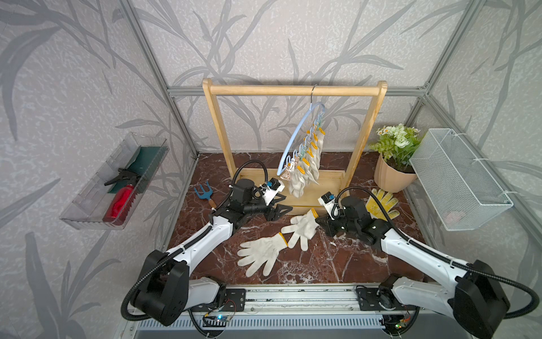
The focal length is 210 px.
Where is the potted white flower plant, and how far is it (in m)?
(393, 172), 0.910 m
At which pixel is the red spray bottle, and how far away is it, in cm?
(118, 206), 60.1 cm
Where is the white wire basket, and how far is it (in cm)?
(460, 189), 64.8 cm
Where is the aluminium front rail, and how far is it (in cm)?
(292, 300), 76.4 cm
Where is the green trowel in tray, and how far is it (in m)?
(145, 160), 0.771 m
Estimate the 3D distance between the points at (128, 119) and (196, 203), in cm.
45.2
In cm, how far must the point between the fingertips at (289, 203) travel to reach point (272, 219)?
9.4
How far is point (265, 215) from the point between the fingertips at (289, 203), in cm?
10.4
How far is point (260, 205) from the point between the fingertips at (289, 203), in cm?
12.7
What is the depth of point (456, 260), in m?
0.46
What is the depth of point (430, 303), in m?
0.53
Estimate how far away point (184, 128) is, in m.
1.10
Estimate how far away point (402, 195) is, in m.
1.05
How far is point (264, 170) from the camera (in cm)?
68.7
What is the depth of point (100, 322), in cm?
63.9
